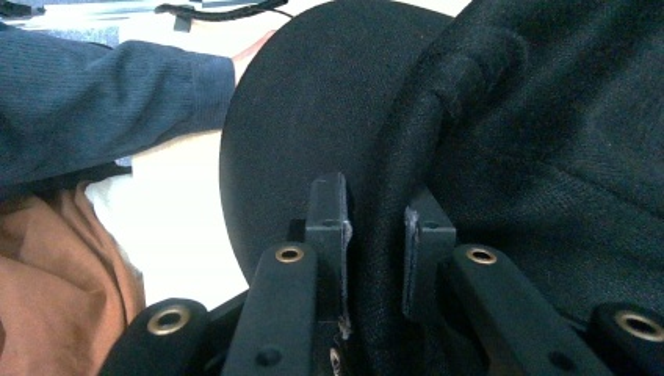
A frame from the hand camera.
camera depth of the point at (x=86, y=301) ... 35 centimetres
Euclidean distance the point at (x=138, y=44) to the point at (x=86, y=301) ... 27 centimetres
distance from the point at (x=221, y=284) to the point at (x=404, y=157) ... 32 centimetres
